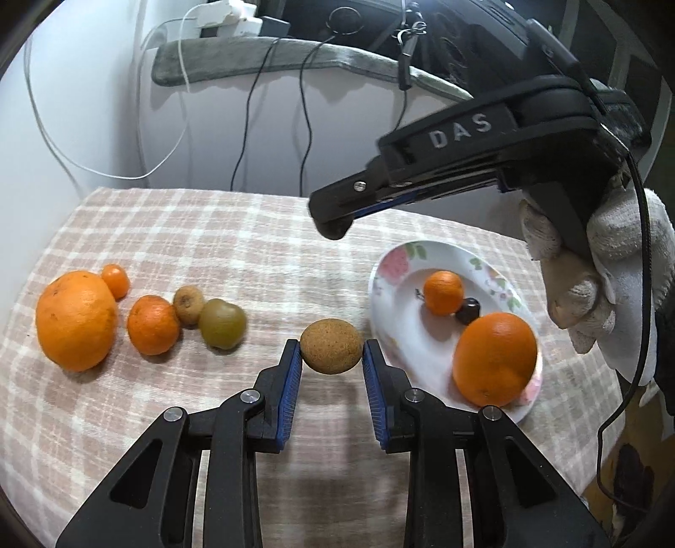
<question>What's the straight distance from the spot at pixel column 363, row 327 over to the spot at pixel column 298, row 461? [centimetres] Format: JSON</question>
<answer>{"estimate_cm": 11.1}</answer>
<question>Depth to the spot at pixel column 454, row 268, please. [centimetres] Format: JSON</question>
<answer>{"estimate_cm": 23.9}</answer>
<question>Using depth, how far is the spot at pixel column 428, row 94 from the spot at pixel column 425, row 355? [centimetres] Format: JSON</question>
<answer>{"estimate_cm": 42.8}</answer>
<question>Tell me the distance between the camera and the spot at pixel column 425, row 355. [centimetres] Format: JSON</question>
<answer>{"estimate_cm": 18.7}</answer>
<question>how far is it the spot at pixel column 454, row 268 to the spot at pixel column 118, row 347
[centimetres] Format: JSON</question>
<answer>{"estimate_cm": 30.1}</answer>
